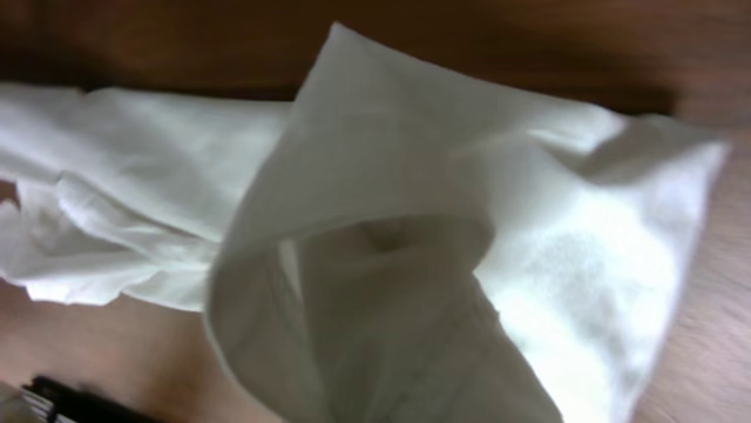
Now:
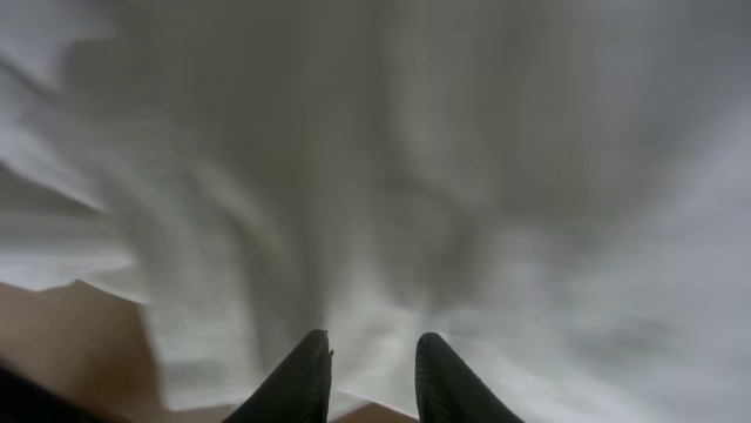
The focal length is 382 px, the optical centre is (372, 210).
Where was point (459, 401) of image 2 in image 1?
on the gripper
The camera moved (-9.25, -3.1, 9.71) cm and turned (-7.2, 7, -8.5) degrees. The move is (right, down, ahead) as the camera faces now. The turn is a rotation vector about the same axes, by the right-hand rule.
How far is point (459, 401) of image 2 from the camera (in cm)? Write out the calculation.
Same point in image 1: it moves with the camera, so can't triangulate
Estimated depth ≈ 6.0 cm
